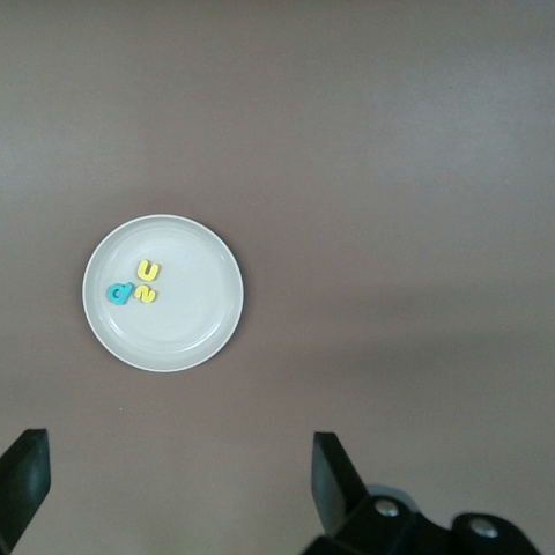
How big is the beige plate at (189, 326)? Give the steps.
Physical size ≈ 19.9 cm
Opposite edges: (82, 293), (243, 293)
Apparent size = 243 - 82 = 161 px
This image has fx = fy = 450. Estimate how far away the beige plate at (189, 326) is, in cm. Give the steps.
Distance from the camera = focal length × physical size / apparent size = 450 × 19.9 / 161 = 55.6 cm
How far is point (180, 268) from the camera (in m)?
0.57
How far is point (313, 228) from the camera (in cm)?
56.7
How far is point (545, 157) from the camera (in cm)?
55.5
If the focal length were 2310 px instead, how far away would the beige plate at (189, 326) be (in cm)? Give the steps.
Distance from the camera = focal length × physical size / apparent size = 2310 × 19.9 / 161 = 285.5 cm
